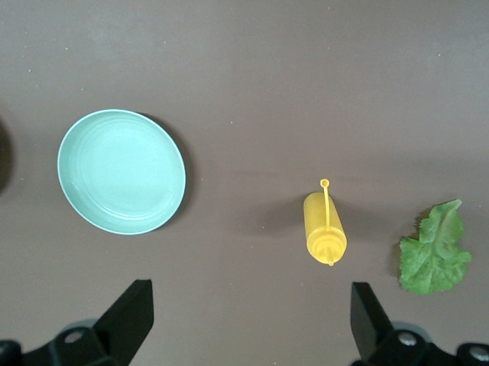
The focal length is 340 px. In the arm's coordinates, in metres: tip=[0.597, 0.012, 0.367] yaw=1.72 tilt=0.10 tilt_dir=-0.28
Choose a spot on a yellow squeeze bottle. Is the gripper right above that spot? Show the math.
Yellow squeeze bottle: pixel (325, 231)
Spot straight below the gripper: (277, 157)
Offset right in the image ≈ 0.060 m
Offset up in the image ≈ -0.063 m
Image right, in the arm's axes = (cos(yaw), sin(yaw)) = (cos(1.72), sin(1.72)) = (-0.149, 0.989)
Image up, in the arm's axes = (-sin(yaw), cos(yaw)) = (-0.989, -0.149)
Move = offset right · image right + offset up · image up = 0.060 · (-0.149, 0.989) + (-0.063) · (-0.989, -0.149) = (0.053, 0.069) m
New position = tip + move = (0.597, 0.012) + (0.053, 0.069) = (0.650, 0.081) m
Distance to move = √(0.053² + 0.069²) = 0.087 m
Lined up (within 0.02 m)? 0.087 ≥ 0.02, so no
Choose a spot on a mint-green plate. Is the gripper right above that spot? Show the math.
Mint-green plate: pixel (122, 172)
Spot straight below the gripper: (277, 157)
Offset right in the image ≈ -0.245 m
Offset up in the image ≈ -0.021 m
Image right, in the arm's axes = (cos(yaw), sin(yaw)) = (cos(1.72), sin(1.72)) = (-0.149, 0.989)
Image up, in the arm's axes = (-sin(yaw), cos(yaw)) = (-0.989, -0.149)
Move = offset right · image right + offset up · image up = -0.245 · (-0.149, 0.989) + (-0.021) · (-0.989, -0.149) = (0.057, -0.239) m
New position = tip + move = (0.597, 0.012) + (0.057, -0.239) = (0.654, -0.227) m
Distance to move = √(0.057² + (-0.239)²) = 0.246 m
Lined up (within 0.02 m)? 0.246 ≥ 0.02, so no
